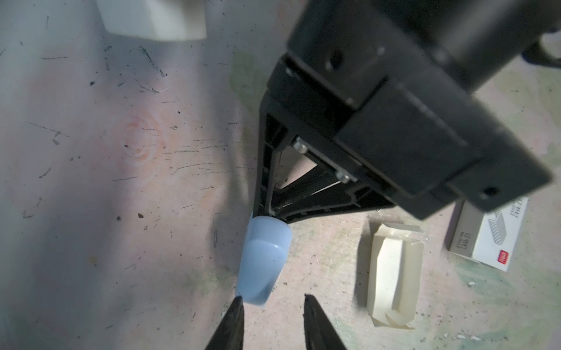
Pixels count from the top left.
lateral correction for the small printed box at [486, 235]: Right.
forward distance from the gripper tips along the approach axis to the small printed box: 51 millimetres.
